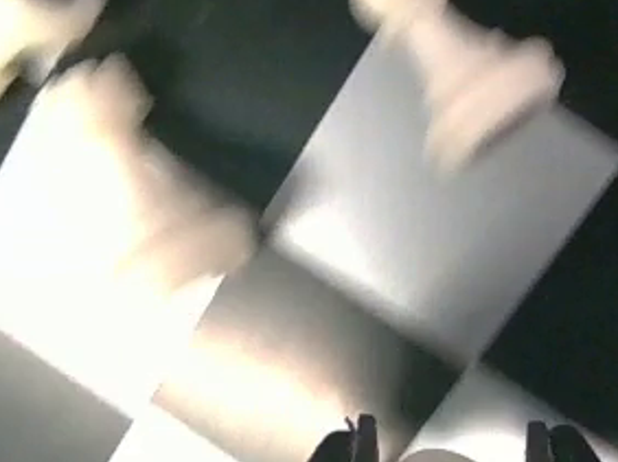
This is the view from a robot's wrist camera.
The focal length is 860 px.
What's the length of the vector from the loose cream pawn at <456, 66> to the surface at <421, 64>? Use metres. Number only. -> 0.012
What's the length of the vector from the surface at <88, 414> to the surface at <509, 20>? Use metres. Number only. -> 0.075
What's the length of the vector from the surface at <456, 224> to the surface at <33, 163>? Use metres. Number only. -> 0.054
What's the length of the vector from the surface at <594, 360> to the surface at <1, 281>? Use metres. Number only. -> 0.077
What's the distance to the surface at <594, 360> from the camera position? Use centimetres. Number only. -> 10.0
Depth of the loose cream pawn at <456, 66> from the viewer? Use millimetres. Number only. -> 85
